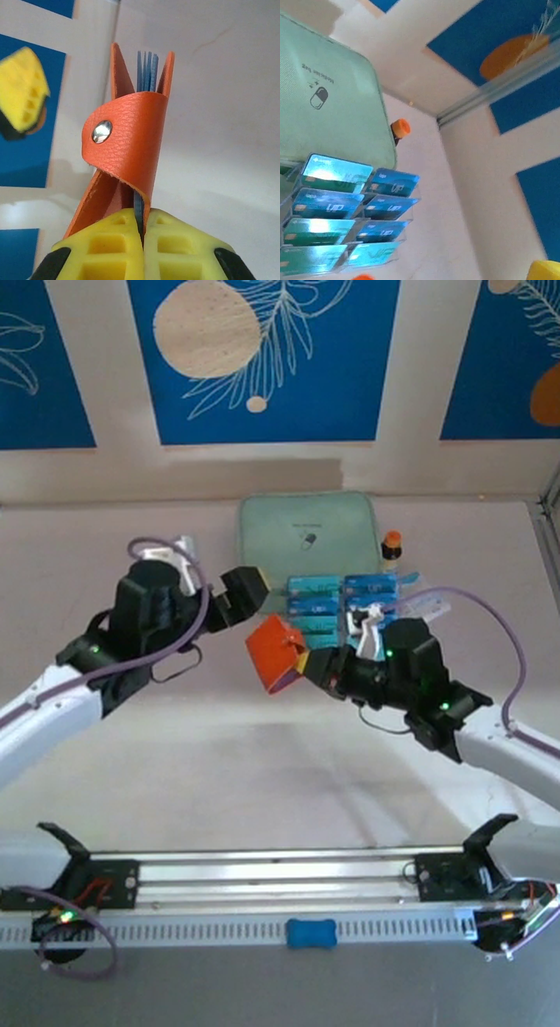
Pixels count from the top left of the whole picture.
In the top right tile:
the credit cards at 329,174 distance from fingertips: 8.6 inches
